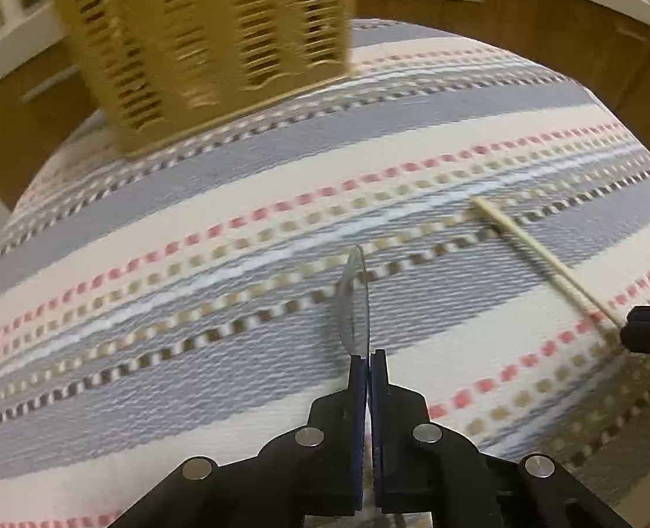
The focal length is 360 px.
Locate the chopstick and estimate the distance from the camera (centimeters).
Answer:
(540, 249), 17.0 centimeters

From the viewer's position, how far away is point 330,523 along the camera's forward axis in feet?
0.382

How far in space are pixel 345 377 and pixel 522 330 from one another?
8.7 cm

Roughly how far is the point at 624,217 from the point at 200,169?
0.284 m

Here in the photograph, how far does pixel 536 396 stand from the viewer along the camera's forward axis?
0.441 ft

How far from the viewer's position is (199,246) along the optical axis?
0.184 m

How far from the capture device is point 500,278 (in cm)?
16.5

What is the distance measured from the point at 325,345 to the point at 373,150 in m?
0.122

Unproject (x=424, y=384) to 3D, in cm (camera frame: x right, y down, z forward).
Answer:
(4.2, 5.2, 14.3)

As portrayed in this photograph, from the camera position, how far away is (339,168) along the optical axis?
8.02 inches

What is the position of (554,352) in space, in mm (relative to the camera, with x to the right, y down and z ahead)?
(110, 42, 144)

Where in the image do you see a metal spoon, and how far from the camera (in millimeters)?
(353,298), 157 millimeters

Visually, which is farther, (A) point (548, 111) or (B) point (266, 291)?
(A) point (548, 111)

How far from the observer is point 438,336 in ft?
0.501

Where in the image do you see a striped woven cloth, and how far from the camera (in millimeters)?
(165, 310), 167 millimeters

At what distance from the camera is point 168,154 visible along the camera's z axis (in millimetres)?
222

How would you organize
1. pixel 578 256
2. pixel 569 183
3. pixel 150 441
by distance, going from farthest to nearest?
pixel 569 183 → pixel 578 256 → pixel 150 441

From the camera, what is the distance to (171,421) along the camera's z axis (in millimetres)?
140

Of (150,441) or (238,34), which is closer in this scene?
(150,441)

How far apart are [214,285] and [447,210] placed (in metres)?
0.128

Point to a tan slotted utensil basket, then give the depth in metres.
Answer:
(213, 37), 0.177 metres
